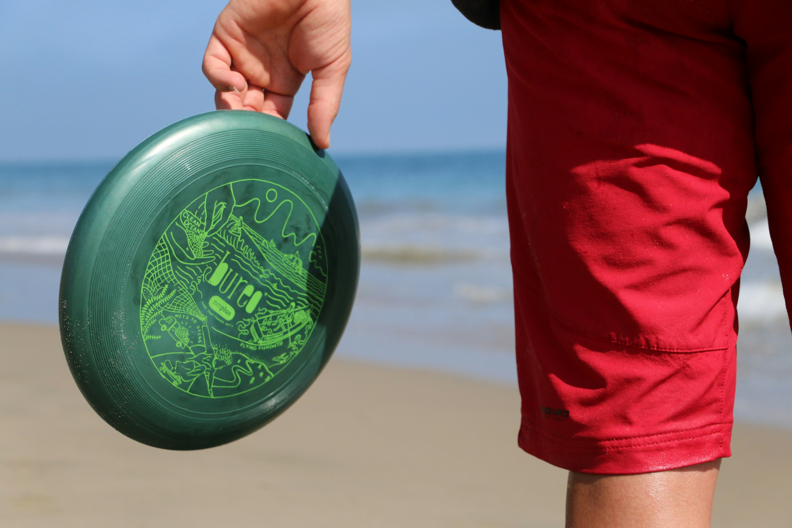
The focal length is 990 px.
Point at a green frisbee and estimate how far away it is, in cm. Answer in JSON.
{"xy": [209, 279], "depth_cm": 73.6}
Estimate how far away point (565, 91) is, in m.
0.585
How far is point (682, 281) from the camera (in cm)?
57.0
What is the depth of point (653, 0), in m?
0.562
